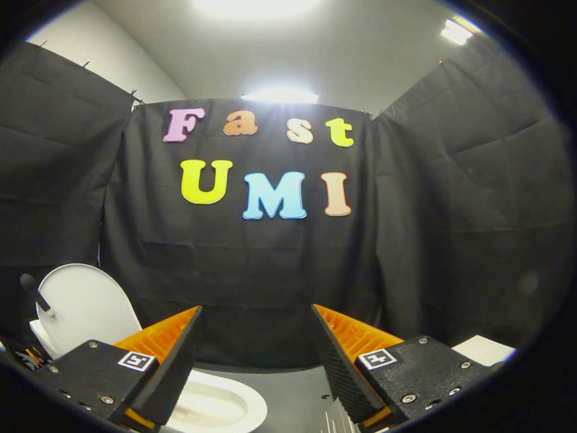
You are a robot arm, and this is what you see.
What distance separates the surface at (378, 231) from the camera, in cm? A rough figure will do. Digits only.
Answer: 109
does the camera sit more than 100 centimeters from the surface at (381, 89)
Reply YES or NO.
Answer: YES.
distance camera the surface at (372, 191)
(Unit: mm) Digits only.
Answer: 1235
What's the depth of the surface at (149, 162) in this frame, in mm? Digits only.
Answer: 1087
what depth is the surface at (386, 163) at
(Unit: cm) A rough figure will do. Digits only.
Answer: 121
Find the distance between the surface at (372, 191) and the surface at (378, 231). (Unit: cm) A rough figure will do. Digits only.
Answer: 30
